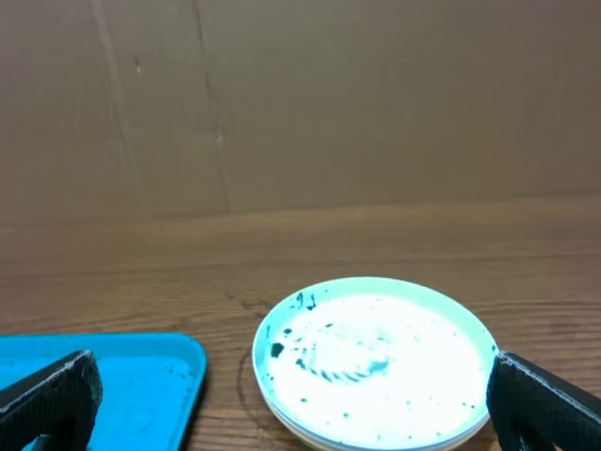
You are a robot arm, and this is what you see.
1. How far away does the surface at (x=309, y=330) sit from the point where this was shot?
A: 0.361 meters
B: 0.219 meters
A: 0.361 meters
2. Please determine how far apart the surface at (x=554, y=355) and the surface at (x=309, y=330) are.
A: 0.135 meters
B: 0.092 meters
C: 0.198 meters
D: 0.063 meters
C: 0.198 meters
3. Do you think the surface at (x=554, y=355) or the surface at (x=457, y=258) is closer to the camera?
A: the surface at (x=457, y=258)
B: the surface at (x=554, y=355)
B: the surface at (x=554, y=355)
